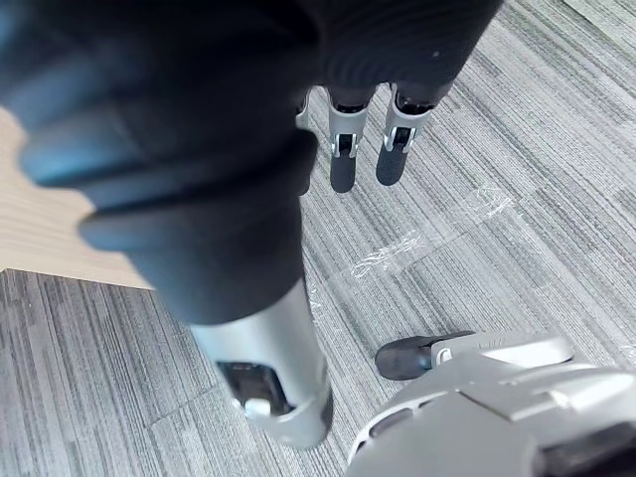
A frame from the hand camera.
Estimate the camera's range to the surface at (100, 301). The depth is 79.9 centimeters.
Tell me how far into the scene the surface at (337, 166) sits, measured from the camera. Its depth is about 18.2 centimeters.
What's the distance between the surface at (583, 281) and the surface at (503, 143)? About 28.2 centimeters.
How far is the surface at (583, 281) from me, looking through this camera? Around 50.0 centimeters.
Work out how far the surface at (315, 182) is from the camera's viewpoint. That's 67.8 centimeters.
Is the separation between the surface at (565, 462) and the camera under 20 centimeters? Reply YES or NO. YES
